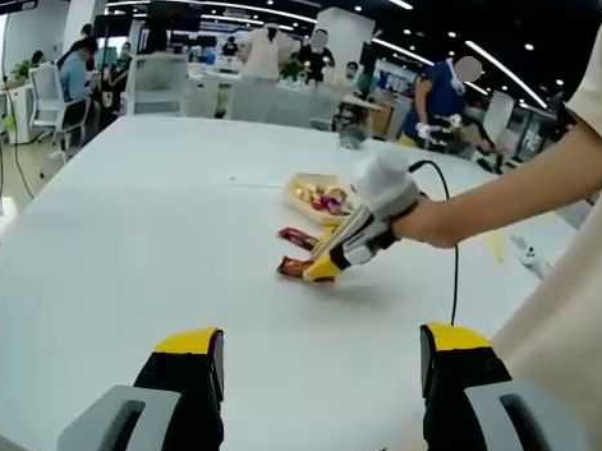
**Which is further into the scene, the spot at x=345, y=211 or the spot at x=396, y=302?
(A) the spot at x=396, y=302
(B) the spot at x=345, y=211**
B

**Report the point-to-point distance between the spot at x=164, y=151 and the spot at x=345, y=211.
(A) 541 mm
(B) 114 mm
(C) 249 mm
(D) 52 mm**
A

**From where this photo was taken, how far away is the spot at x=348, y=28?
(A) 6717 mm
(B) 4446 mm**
B

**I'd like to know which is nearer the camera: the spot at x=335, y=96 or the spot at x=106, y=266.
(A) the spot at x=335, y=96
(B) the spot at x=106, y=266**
B

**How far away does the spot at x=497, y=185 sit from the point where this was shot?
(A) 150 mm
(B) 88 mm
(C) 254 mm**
C

